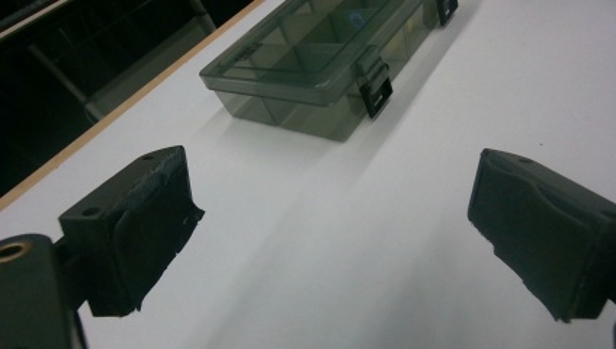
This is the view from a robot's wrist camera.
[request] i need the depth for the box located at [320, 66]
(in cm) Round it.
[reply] about 19 centimeters
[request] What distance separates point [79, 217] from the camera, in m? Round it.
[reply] about 0.06 meters
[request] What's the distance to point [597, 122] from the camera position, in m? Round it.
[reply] about 0.15 meters
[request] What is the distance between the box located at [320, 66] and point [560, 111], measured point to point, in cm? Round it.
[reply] about 13 centimeters
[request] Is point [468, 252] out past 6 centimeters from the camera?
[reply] yes
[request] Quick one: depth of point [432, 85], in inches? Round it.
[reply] about 8 inches
